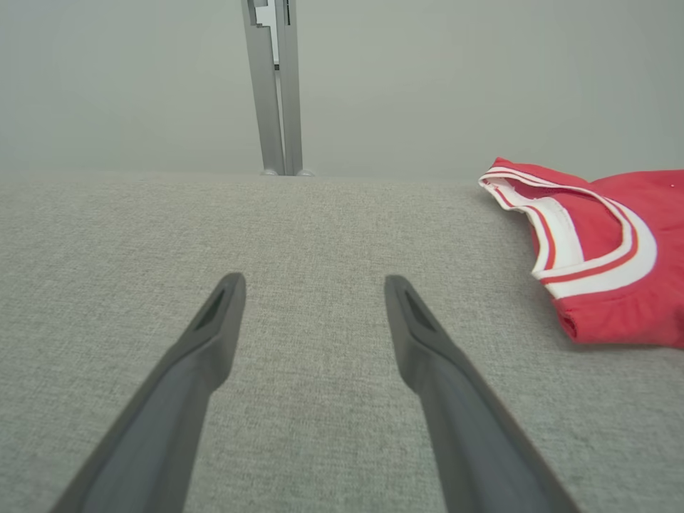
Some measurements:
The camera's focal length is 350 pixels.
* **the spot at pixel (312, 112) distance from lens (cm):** 58.9
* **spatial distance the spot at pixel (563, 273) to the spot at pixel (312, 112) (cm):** 50.0
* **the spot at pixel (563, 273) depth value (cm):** 18.7
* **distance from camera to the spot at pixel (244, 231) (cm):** 24.8
